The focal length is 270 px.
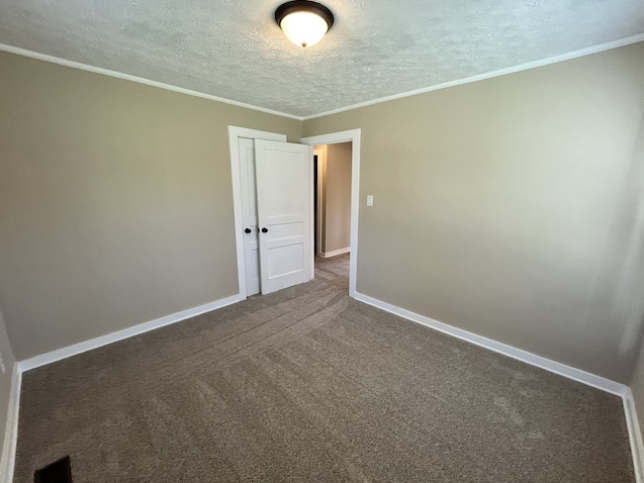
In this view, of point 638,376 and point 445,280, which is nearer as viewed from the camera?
point 638,376

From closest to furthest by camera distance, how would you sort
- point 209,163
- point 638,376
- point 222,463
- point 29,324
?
point 222,463 → point 638,376 → point 29,324 → point 209,163

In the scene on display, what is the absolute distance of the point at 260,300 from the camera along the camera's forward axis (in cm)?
334

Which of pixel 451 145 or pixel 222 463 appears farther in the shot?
pixel 451 145

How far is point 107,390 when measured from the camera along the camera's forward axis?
188 centimetres

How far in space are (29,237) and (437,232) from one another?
3.30 m

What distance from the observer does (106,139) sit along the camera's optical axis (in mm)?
2204

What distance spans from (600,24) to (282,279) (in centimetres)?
344

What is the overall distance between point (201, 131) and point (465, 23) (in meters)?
2.34

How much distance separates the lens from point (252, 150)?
10.4 ft

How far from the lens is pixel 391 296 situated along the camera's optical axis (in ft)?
10.1

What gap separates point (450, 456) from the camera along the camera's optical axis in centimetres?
145

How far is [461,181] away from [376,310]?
5.35 feet

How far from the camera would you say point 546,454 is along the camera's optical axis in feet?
4.81

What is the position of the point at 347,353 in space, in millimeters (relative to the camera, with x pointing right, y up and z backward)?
(217, -961, -2334)

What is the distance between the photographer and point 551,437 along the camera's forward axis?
1564mm

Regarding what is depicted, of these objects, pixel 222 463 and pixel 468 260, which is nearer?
pixel 222 463

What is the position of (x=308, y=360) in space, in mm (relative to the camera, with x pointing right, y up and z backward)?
(-108, -977, -2230)

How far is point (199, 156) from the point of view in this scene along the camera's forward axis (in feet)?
8.99

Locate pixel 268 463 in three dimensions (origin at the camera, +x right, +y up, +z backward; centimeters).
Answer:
(-28, -115, -141)

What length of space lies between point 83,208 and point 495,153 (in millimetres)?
3325

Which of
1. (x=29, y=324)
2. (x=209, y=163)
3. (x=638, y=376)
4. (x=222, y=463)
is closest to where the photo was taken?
(x=222, y=463)

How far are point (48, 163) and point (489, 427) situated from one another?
11.4ft
